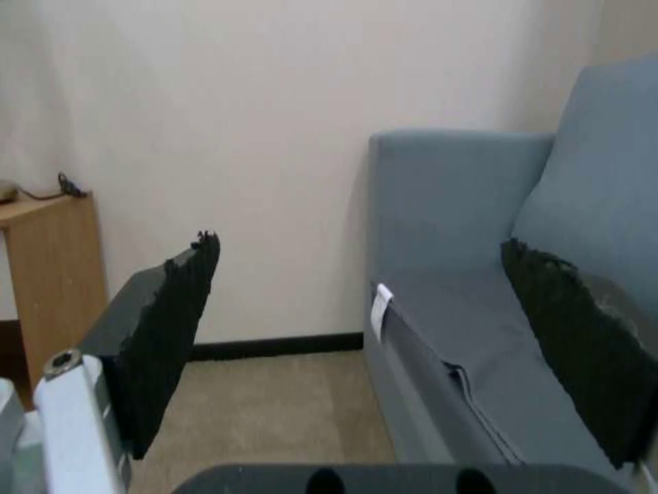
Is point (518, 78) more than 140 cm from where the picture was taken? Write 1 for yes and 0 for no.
0
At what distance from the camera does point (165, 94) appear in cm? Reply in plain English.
The depth is 97.0 cm.
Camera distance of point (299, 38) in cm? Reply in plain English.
That's 99.4 cm.
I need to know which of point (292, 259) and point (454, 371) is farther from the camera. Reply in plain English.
That's point (292, 259).
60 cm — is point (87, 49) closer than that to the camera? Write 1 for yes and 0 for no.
0
